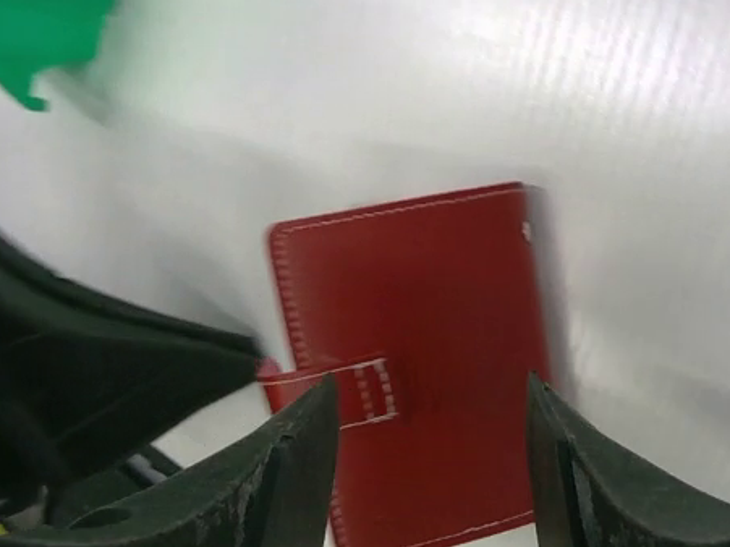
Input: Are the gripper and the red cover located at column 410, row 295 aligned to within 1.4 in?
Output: Yes
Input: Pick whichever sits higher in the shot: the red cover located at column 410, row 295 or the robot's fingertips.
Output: The red cover located at column 410, row 295
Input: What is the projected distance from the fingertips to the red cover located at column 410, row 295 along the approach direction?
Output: 1.9 in
